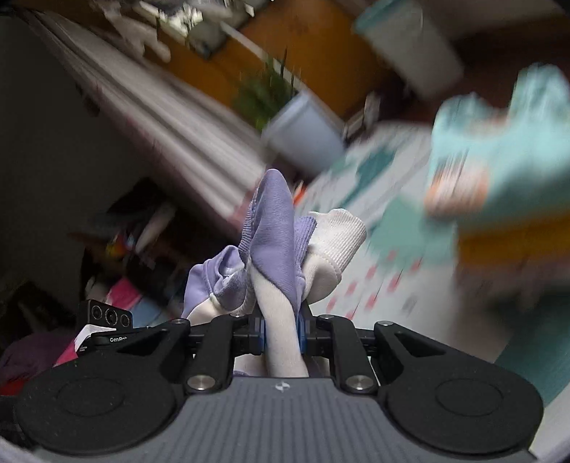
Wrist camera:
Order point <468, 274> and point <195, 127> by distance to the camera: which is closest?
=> point <468, 274>
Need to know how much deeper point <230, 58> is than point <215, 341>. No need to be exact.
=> approx. 139 cm
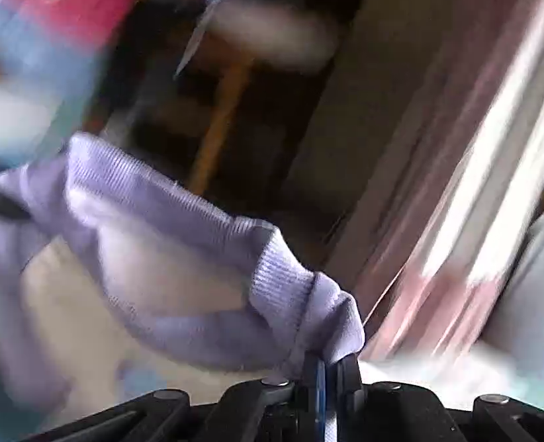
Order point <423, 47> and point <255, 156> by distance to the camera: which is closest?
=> point <423, 47>
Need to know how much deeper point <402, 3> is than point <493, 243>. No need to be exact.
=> approx. 46 cm
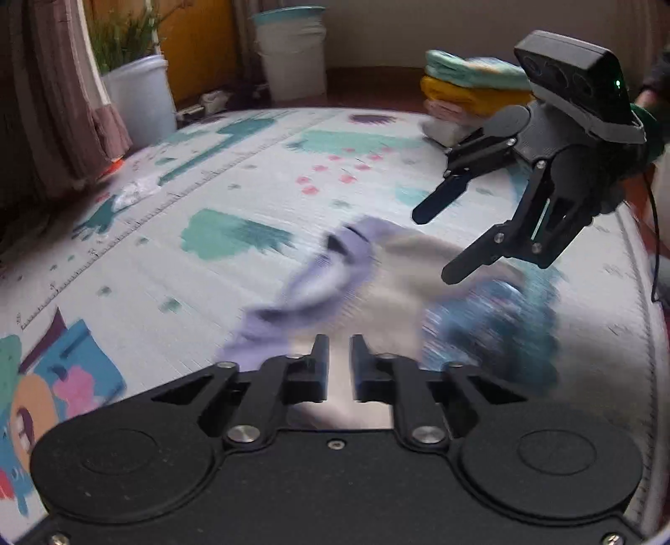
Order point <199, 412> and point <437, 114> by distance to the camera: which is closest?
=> point <199, 412>
